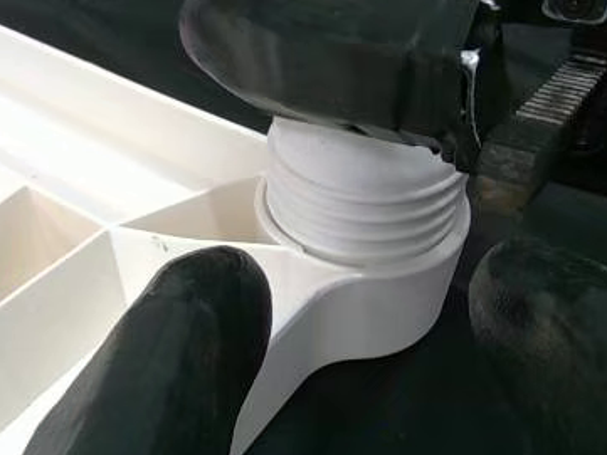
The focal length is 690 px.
(1) Estimate depth: the surface at 522,407.
[A] 3.3 in [B] 2.0 in [C] 1.2 in
Solution: [A] 3.3 in
(2) Need depth of the surface at 395,271 from the camera.
[A] 6.9 in [B] 10.8 in [C] 17.1 in [D] 27.0 in
Solution: [A] 6.9 in
(3) Which is more close to camera, the surface at 170,319 or the surface at 402,440?
[A] the surface at 402,440 [B] the surface at 170,319
Solution: [B] the surface at 170,319
(4) Depth ordering question: the corner socket at 369,292 in front of the surface at 137,183 relative to the camera?
[A] No [B] Yes
Solution: [B] Yes
(5) what is distance of the surface at 231,168 to the camera
[A] 8.2 in [B] 2.1 in [C] 4.1 in [D] 16.1 in
Solution: [A] 8.2 in
(6) How far into the scene is the surface at 550,271, counting from the camera?
[A] 4.7 in [B] 3.2 in [C] 9.9 in [D] 6.8 in
Solution: [B] 3.2 in
(7) need distance the surface at 170,319 to the surface at 402,440
[A] 9.5 in [B] 17.8 in [C] 5.0 in
Solution: [C] 5.0 in
